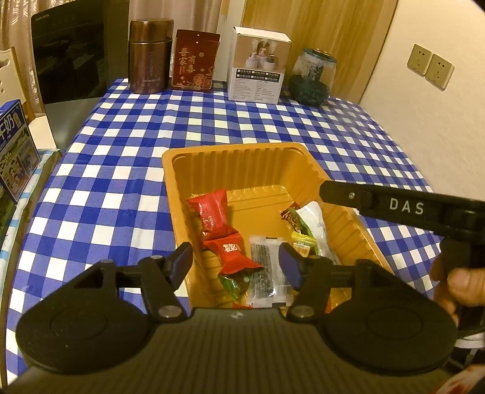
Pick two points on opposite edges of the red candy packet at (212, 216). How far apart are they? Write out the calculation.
Actual size ≈ 5.6 cm
Edges: (205, 194), (219, 238)
Size in pixels = √((219 − 205)² + (238 − 194)²) = 46 px
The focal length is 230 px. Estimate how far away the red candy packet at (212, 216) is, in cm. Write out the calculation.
Depth = focal length × actual size ÷ size in pixels = 230 × 5.6 ÷ 46 = 28.0 cm
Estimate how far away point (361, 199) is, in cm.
12.7
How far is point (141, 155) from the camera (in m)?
0.354
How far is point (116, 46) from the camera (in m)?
0.598
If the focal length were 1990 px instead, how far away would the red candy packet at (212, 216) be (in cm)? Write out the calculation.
Depth = focal length × actual size ÷ size in pixels = 1990 × 5.6 ÷ 46 = 242.3 cm
